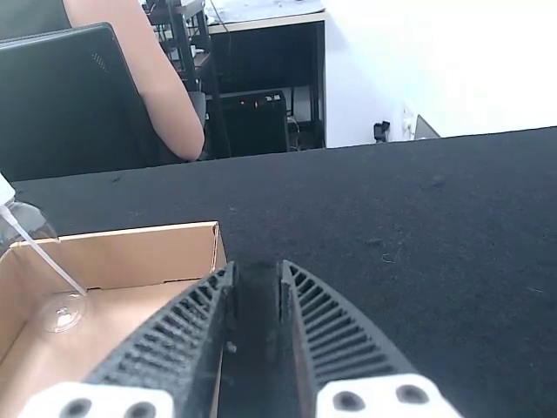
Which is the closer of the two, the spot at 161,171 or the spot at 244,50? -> spot at 161,171
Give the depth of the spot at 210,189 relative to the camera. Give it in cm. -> 37.9
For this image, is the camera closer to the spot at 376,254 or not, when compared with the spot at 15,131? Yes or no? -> yes
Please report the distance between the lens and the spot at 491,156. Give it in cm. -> 34.6
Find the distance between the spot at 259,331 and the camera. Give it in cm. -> 24.7
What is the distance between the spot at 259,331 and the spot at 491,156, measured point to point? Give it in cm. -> 25.3
